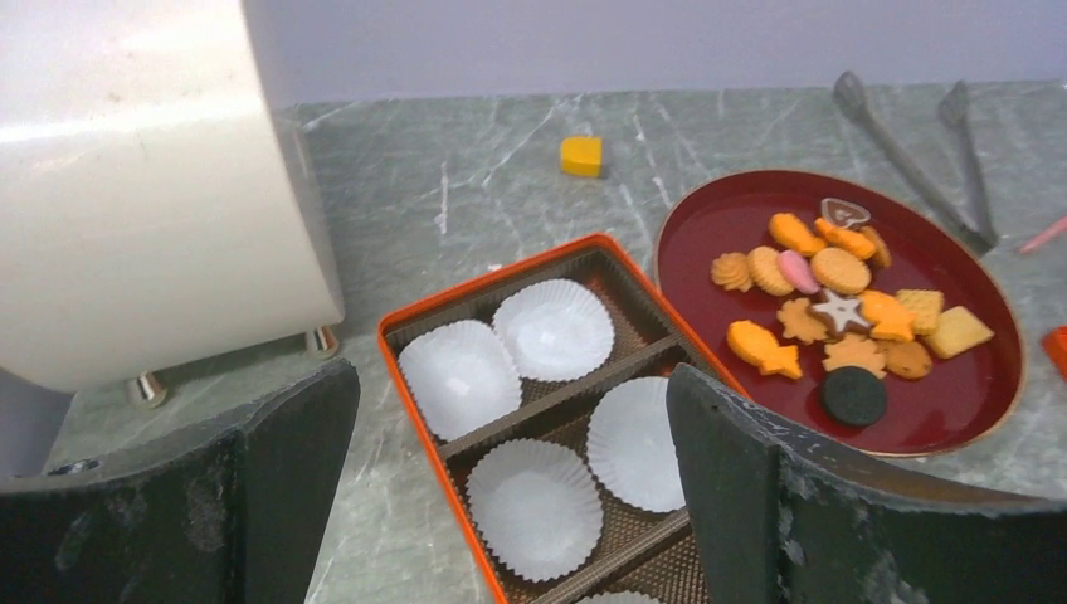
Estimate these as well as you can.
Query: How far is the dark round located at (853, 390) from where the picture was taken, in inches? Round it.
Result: 16 in
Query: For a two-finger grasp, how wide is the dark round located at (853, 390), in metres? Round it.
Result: 0.05 m
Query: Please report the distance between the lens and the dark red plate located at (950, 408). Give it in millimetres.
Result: 419 mm
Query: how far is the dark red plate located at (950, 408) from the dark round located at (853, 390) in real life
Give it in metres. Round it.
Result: 0.09 m
